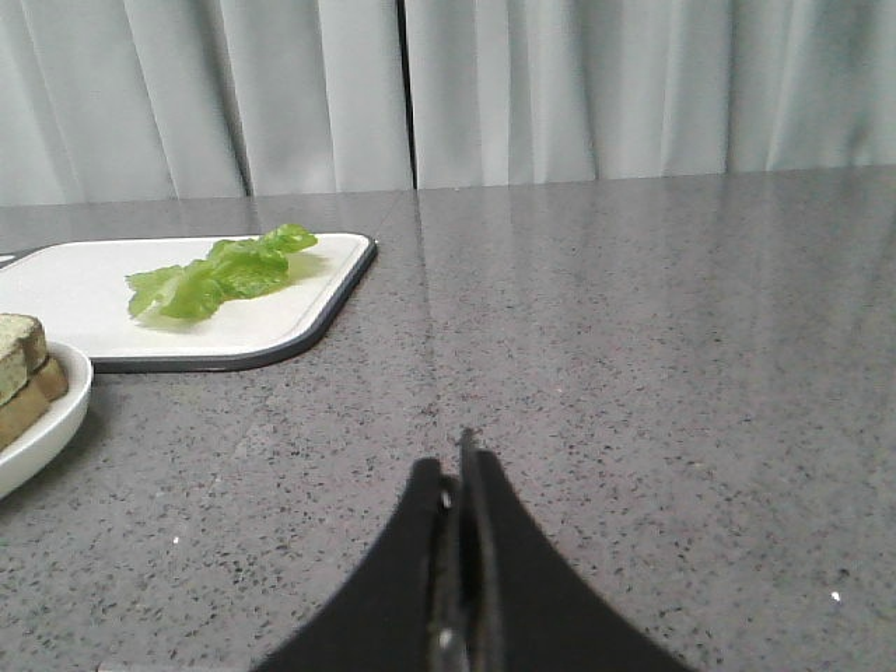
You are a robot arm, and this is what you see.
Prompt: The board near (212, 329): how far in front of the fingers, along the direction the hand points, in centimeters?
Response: 29.8 centimeters.

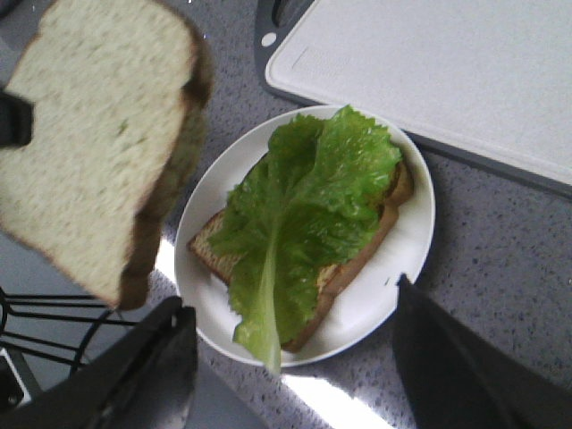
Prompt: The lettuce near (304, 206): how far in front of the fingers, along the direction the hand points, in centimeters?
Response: 13.9 centimeters.

